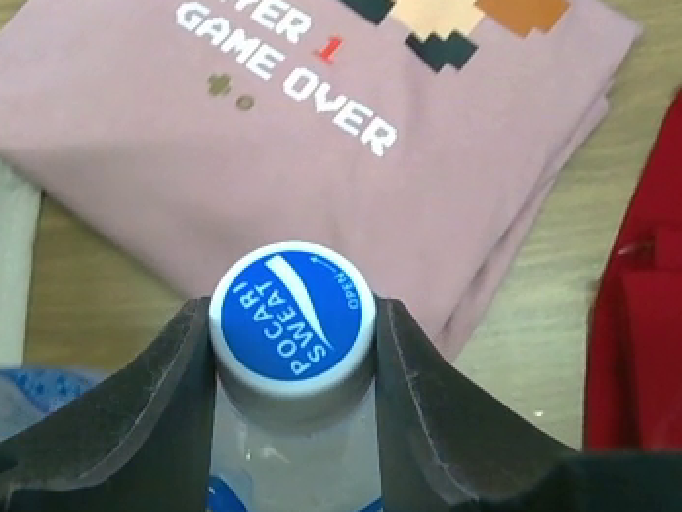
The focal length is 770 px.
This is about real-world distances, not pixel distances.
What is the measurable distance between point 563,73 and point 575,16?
28 mm

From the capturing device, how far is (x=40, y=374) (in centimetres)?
19.1

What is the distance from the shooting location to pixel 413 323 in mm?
131

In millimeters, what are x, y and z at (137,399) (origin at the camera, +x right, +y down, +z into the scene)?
(-25, 18, 96)

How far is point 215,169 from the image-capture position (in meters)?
0.325

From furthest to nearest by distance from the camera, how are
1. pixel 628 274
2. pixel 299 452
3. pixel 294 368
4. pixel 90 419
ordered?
pixel 628 274 → pixel 299 452 → pixel 294 368 → pixel 90 419

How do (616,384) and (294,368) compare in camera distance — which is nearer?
(294,368)

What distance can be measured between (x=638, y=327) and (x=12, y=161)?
0.893ft

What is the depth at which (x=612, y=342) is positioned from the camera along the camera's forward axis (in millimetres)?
327

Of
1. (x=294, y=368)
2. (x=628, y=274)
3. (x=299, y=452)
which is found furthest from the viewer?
(x=628, y=274)

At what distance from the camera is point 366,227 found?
0.323 meters

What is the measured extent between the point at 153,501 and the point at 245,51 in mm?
272

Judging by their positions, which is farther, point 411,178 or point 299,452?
point 411,178

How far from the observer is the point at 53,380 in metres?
0.192

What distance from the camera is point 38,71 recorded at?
1.095ft

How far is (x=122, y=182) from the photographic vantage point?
0.324 m

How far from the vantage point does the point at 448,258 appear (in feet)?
1.062

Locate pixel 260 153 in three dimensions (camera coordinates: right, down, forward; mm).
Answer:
(-34, -44, 326)

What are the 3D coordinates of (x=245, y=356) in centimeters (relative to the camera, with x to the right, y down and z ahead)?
(-1.6, 1.7, 13.1)

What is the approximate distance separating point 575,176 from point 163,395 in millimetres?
286

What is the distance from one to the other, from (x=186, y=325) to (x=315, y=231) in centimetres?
19.6

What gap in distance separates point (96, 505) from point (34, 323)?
292 millimetres
